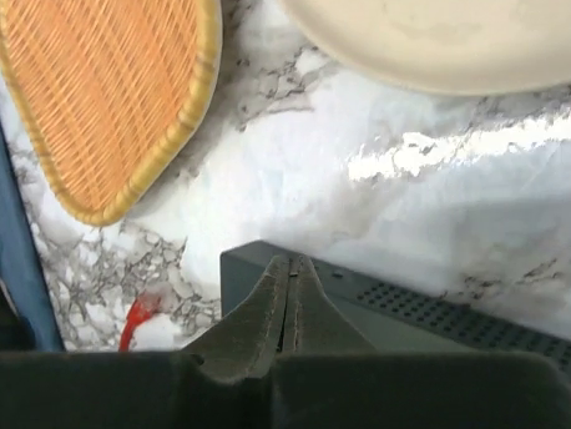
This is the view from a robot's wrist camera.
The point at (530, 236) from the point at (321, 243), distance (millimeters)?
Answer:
That's roughly 89 millimeters.
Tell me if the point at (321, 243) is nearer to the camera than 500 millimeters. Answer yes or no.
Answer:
Yes.
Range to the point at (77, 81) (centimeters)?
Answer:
Maybe 31.2 centimeters.
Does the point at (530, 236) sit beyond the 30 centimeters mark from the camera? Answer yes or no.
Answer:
No.
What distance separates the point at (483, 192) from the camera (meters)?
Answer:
Roughly 0.164 meters from the viewpoint.
